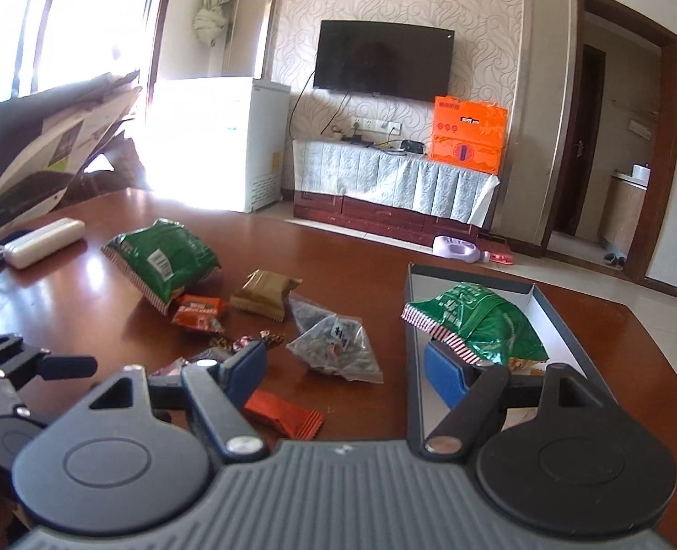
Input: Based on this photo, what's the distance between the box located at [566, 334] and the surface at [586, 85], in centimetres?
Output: About 409 cm
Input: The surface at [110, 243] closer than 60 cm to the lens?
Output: Yep
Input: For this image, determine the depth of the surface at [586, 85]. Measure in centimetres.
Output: About 262 cm
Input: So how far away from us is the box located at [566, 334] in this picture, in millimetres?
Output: About 294 mm
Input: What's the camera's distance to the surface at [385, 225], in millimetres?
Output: About 2169 mm
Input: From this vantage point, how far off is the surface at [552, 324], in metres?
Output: About 0.33 m
